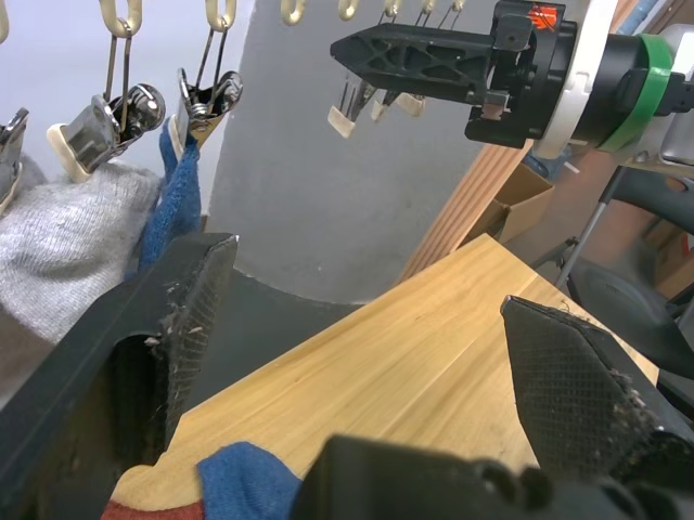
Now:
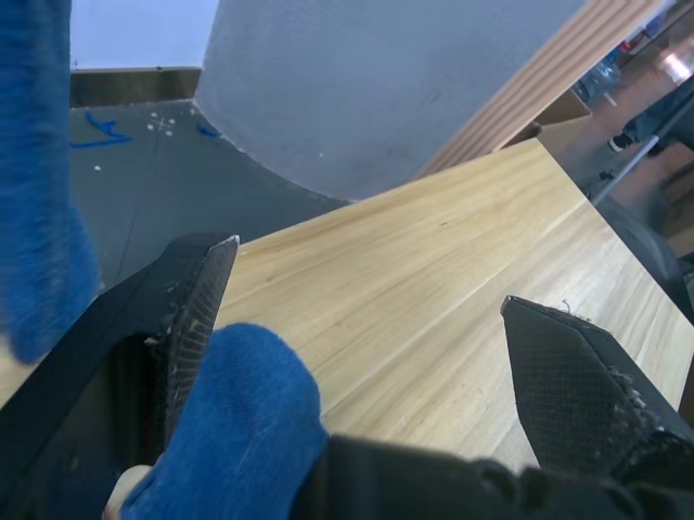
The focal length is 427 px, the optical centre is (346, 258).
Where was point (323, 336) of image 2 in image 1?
[339, 416]
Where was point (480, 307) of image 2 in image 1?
[456, 376]
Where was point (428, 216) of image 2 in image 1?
[405, 313]
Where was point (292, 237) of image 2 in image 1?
[306, 348]
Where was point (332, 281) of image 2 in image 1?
[339, 375]
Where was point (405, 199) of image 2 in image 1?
[385, 304]
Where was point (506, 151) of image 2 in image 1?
[461, 250]
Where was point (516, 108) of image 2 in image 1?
[459, 219]
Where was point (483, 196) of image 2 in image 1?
[446, 290]
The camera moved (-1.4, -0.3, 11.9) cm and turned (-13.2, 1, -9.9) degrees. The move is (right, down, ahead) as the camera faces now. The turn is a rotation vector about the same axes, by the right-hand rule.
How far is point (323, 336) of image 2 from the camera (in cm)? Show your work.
Same point in image 1: (339, 416)
Lens distortion: small
Corrected for the turn = (339, 416) rotated by (13.2, -1, 9.9) degrees = (315, 308)
Parallax in y = 308 − 336 = -28 px
Pixels from centre = 308 − 258 = 50 px
Depth = (focal length × move down − pixels from centre × move ahead) / parallax = (427 × (-0.3) − 50 × 11.9) / (-28) = (-128.1 − 595) / (-28) = -723.1 / (-28) = 25.8 cm
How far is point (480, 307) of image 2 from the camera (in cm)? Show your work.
Same point in image 1: (456, 376)
Lens distortion: small
Corrected for the turn = (456, 376) rotated by (13.2, -1, 9.9) degrees = (431, 291)
Parallax in x = 431 − 480 = -49 px
Pixels from centre = 431 − 346 = 85 px
Depth = (focal length × move right − pixels from centre × move ahead) / parallax = (427 × (-1.4) − 85 × 11.9) / (-49) = (-597.8 − 1011.5) / (-49) = -1609.3 / (-49) = 32.8 cm
